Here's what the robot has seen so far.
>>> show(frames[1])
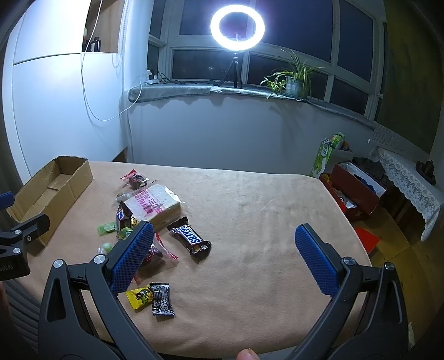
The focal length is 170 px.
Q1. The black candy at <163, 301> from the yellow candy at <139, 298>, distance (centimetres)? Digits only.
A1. 3.2

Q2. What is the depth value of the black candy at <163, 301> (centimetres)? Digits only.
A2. 16.9

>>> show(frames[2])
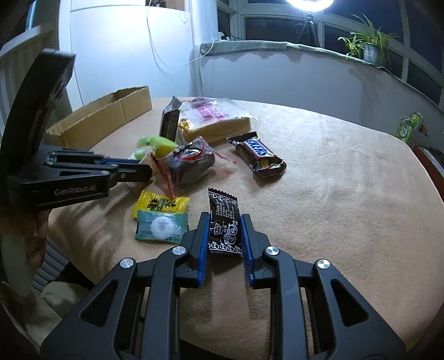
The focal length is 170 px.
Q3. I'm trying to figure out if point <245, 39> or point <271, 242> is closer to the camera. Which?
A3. point <271, 242>

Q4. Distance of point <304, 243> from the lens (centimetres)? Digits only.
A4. 11.3

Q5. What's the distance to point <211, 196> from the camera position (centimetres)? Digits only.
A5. 12.3

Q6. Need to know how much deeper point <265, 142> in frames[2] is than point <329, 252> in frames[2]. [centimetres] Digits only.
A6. 12.7

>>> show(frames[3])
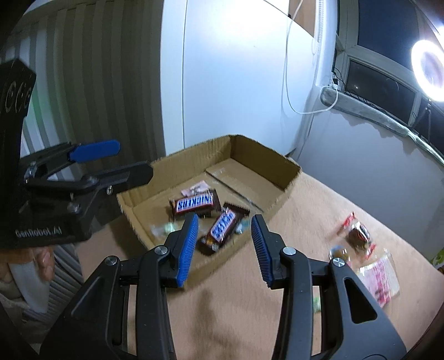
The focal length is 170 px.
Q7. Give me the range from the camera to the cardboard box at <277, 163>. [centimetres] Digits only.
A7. 30.2

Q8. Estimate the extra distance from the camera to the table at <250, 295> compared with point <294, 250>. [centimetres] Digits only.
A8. 8.6

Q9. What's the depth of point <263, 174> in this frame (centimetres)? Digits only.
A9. 33.4

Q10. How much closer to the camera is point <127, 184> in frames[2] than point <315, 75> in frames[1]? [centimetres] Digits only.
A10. 111.4

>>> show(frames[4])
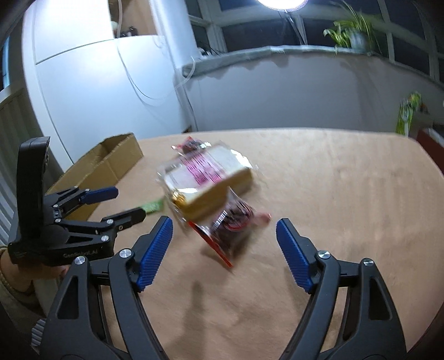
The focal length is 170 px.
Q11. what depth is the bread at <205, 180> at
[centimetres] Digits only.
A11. 20.1

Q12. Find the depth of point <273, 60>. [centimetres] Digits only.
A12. 55.9

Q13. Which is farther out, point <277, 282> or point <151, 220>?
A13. point <151, 220>

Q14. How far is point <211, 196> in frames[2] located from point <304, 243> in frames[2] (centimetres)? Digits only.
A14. 8.1

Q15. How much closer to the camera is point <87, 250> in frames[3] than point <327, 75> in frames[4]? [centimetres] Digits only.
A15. 34.0

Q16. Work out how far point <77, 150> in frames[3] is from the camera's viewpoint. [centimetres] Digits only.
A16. 12.5

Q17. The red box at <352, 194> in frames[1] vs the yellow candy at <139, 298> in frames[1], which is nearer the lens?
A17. yellow candy

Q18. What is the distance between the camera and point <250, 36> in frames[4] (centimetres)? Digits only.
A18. 106.7

